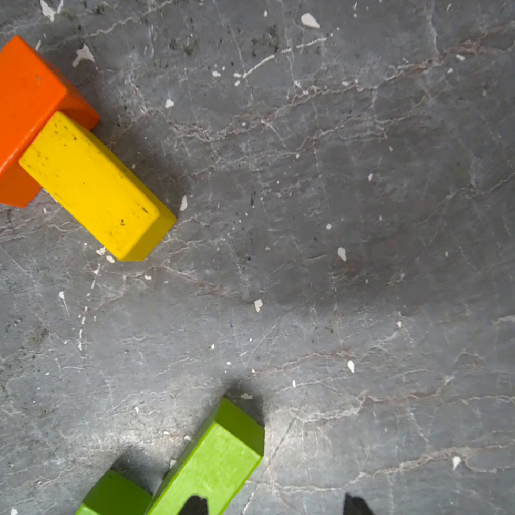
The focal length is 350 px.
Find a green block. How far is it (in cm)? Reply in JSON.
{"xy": [223, 455], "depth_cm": 16.7}
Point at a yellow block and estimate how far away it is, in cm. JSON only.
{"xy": [72, 164], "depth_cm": 15.2}
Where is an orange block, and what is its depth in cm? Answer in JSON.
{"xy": [20, 92], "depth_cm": 14.7}
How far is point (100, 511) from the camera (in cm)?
17.2
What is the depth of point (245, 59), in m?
0.173
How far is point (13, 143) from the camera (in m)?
0.149
